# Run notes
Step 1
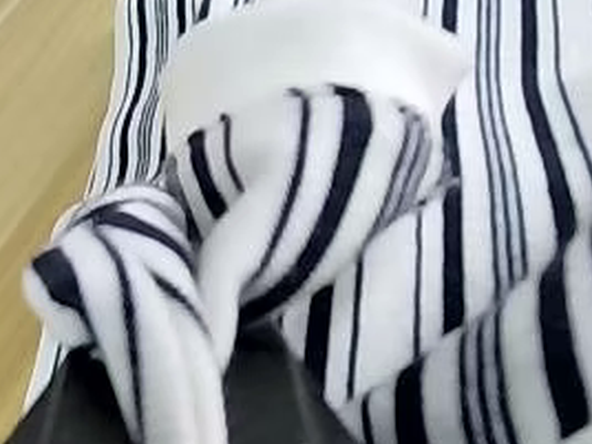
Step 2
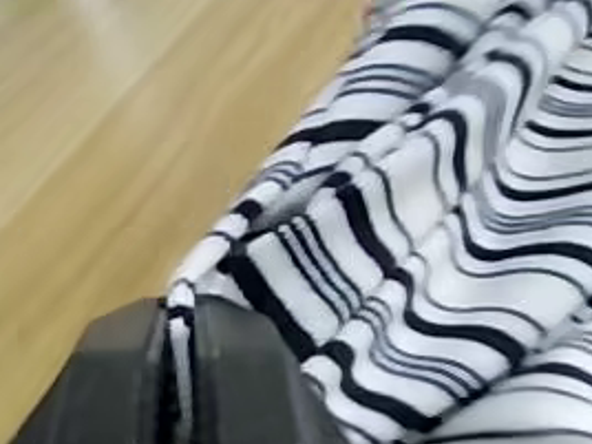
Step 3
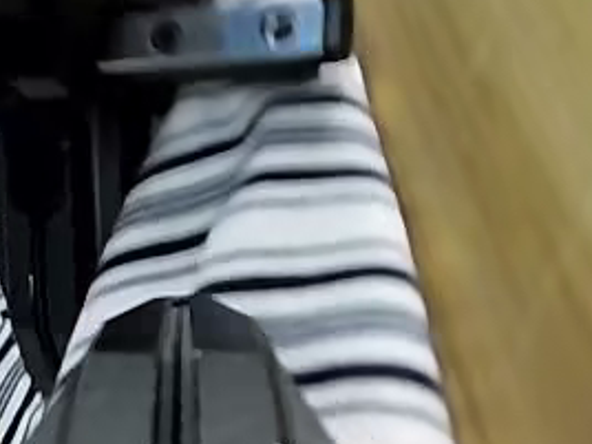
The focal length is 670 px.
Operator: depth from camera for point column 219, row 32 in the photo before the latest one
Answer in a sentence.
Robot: Looking through the camera, point column 219, row 32 in the photo before the latest one is about 0.351 m away.
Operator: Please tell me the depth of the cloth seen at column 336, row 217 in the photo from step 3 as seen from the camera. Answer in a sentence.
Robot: The cloth seen at column 336, row 217 in the photo from step 3 is at a depth of 0.115 m.
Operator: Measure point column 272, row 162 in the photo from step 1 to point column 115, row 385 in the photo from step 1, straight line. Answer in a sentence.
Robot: Measured in 3D, the distance from point column 272, row 162 in the photo from step 1 to point column 115, row 385 in the photo from step 1 is 0.031 m.
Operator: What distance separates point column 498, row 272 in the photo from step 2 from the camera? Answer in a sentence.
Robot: The distance between the lens and point column 498, row 272 in the photo from step 2 is 0.152 m.
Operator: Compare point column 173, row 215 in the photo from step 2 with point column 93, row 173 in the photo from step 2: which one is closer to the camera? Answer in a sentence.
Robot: Comparing point column 173, row 215 in the photo from step 2 with point column 93, row 173 in the photo from step 2, the nearer to the camera is point column 173, row 215 in the photo from step 2.
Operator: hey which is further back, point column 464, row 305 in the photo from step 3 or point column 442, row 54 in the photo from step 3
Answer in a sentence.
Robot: Seen from the camera, of point column 464, row 305 in the photo from step 3 and point column 442, row 54 in the photo from step 3 the further one is point column 442, row 54 in the photo from step 3.
